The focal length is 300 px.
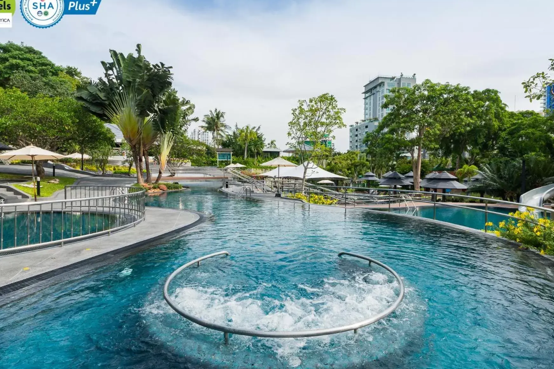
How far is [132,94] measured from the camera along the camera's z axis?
24161 millimetres

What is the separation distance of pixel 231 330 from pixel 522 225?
8.85 m

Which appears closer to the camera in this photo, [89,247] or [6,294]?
[6,294]

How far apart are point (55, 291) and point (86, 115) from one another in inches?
1014

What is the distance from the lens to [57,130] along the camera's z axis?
24078 millimetres

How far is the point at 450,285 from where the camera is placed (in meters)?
5.57

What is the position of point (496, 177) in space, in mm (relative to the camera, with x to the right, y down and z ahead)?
(17302, -561, 23376)

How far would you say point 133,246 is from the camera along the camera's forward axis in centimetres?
760

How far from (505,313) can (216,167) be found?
4760 cm

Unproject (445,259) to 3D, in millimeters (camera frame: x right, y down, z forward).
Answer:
(4047, 1801, 7164)

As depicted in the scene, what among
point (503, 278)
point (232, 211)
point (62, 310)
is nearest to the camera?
point (62, 310)

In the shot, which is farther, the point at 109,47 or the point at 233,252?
the point at 109,47

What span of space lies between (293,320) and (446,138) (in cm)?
3765

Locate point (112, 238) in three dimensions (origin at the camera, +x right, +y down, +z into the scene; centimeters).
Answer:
(-432, 142, 808)

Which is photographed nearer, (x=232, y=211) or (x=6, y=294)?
(x=6, y=294)

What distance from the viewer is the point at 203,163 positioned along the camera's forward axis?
5447 centimetres

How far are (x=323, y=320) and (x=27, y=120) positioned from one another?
27.3 m

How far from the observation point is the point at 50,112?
23.3 metres

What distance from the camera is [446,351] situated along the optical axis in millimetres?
3578

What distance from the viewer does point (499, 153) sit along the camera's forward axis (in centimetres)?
3259

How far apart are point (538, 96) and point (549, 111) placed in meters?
26.5

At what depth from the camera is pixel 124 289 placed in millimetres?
5463

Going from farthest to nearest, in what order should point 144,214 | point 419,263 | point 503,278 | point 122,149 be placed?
point 122,149, point 144,214, point 419,263, point 503,278
